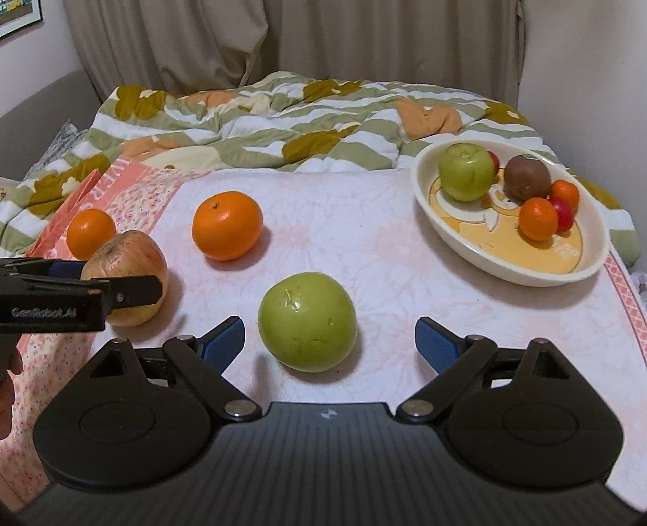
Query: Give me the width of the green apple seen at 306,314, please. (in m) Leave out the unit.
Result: 0.05
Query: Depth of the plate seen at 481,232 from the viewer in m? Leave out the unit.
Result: 0.23
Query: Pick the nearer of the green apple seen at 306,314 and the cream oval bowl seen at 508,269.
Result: green apple
